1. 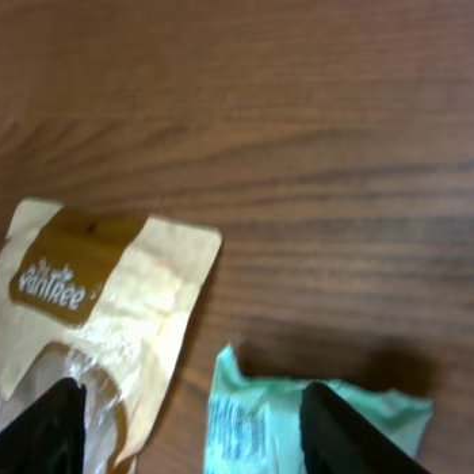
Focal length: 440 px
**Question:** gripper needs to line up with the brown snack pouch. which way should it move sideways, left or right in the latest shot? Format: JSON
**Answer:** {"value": "left"}

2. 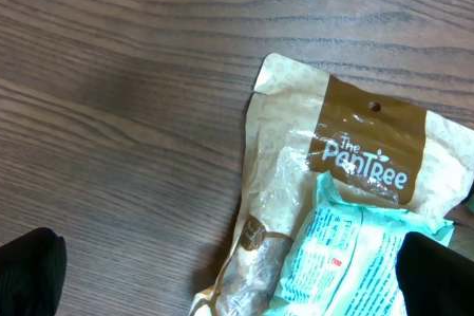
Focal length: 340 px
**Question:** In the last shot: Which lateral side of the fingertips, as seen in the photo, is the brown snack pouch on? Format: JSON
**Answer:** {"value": "right"}

